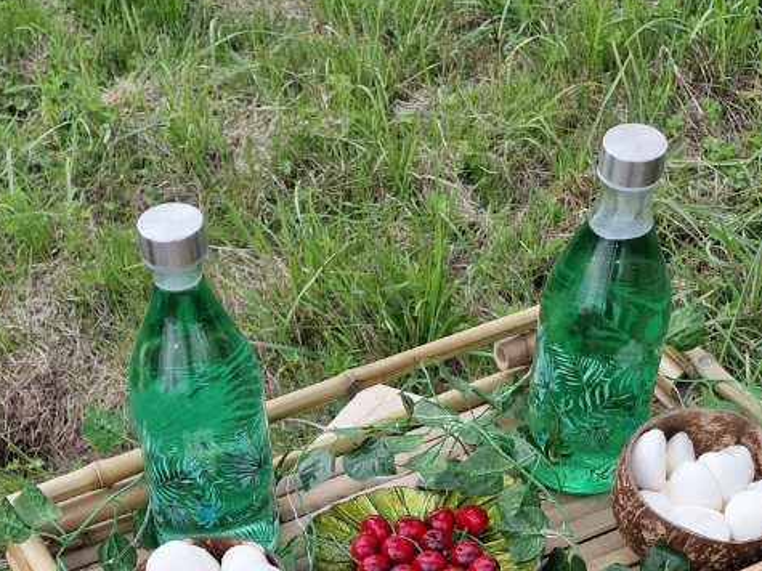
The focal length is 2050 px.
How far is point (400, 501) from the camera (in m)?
1.586
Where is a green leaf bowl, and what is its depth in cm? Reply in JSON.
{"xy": [392, 509], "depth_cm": 158.5}
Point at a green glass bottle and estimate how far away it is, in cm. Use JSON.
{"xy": [603, 323], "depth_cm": 157.4}
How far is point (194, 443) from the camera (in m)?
1.528
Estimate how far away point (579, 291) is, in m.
1.565
